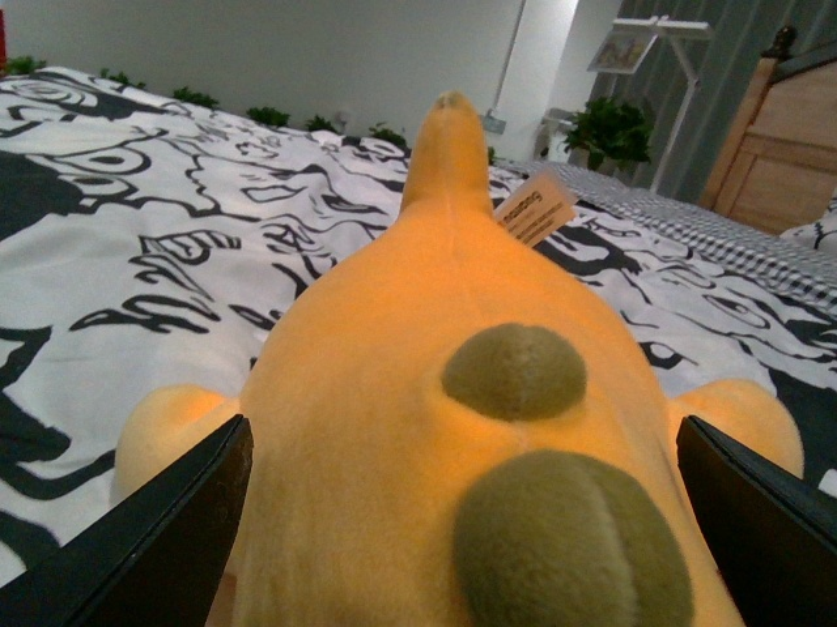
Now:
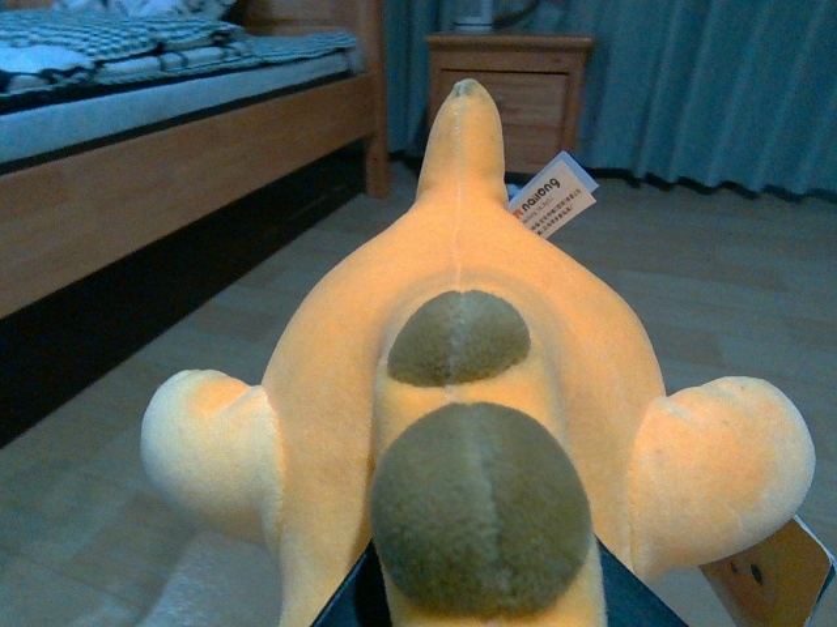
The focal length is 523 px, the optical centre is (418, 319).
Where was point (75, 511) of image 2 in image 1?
out of view
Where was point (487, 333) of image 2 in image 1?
moved
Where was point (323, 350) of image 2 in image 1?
moved
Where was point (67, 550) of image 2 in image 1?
out of view
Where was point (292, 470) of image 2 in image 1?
moved
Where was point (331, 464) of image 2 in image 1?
moved
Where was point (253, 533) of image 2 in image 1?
moved
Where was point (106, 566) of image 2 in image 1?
out of view
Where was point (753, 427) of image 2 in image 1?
moved
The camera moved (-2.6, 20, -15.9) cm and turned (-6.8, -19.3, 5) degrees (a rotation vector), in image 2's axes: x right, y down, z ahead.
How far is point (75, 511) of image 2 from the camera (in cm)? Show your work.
Match in image 1: out of view, so can't triangulate
Depth by eye ≈ 70.1 cm
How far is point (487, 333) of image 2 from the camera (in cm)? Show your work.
Match in image 1: it moved, so can't triangulate
Depth by eye ≈ 7.2 cm
